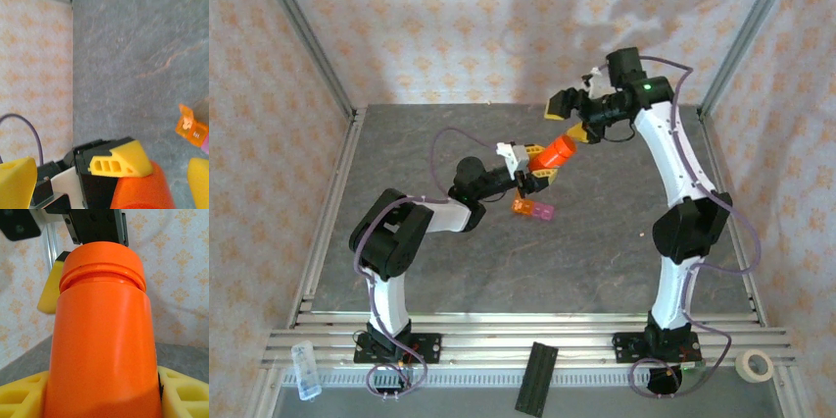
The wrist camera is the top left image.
The z-distance from the camera to the bottle seen at [145, 191] is 123 mm.
The in-plane displacement between the gripper axis and the bottle seen at [145, 191] amounts to 24 mm right and 40 mm down.
